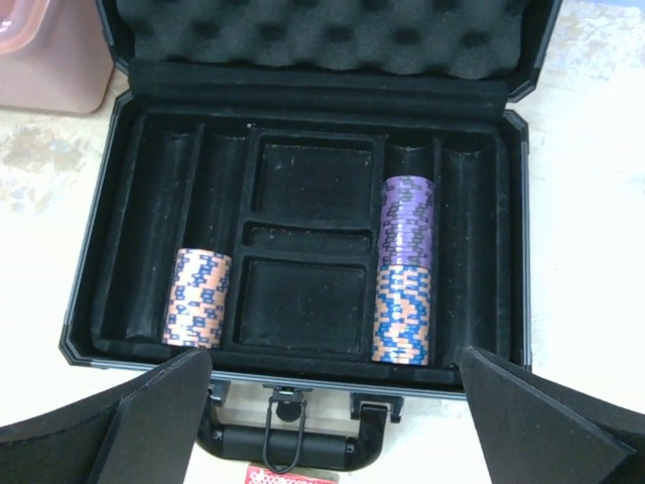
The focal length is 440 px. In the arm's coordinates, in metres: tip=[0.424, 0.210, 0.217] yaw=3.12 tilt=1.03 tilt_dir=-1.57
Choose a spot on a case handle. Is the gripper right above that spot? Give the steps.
Case handle: pixel (288, 449)
Going straight down, the gripper lands at: (346, 367)
Gap right in the picture: about -0.041 m
Gap up in the picture: about -0.055 m
Picture right, in the arm's axes = (cos(yaw), sin(yaw)) = (cos(3.12), sin(3.12)) = (-1.000, 0.022)
Picture up, in the arm's axes = (-sin(yaw), cos(yaw)) = (-0.022, -1.000)
Move = gap right * picture right + gap up * picture up = -0.041 * (-1.000, 0.022) + (-0.055) * (-0.022, -1.000) = (0.042, 0.054) m
Target = tip + move = (0.424, 0.210) + (0.042, 0.054) = (0.466, 0.264) m
Length of the move = sqrt(0.042^2 + 0.054^2) = 0.068 m
Lined up (within 0.02 m)? 0.068 >= 0.02, so no
